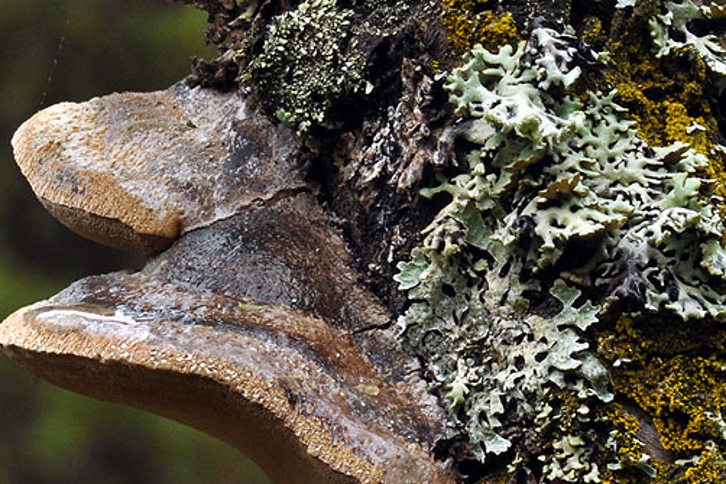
Camera-to-foliose lichen located at <553, 244> range?
7.4 inches
Report the point-to-point distance between the foliose lichen located at <553, 244> and pixel <560, 0>.
1.1 inches
Estimate the distance between the camera and pixel <424, 171>.
7.7 inches
what depth is pixel <431, 145> at
7.7 inches
In this picture, how far from the camera is pixel <360, 461>?
7.5 inches
How far from the camera would you say pixel <560, 0> is?
7.7 inches
Estimate how far pixel <424, 171> lies from pixel <431, 145> in the physical scene.
0.1 inches
